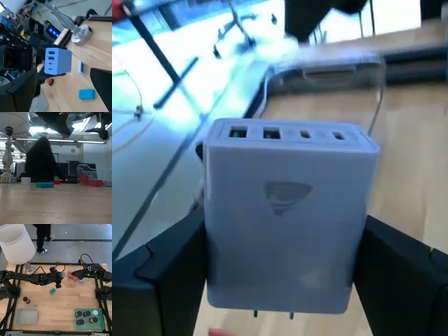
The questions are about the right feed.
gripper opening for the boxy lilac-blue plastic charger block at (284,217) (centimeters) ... 4
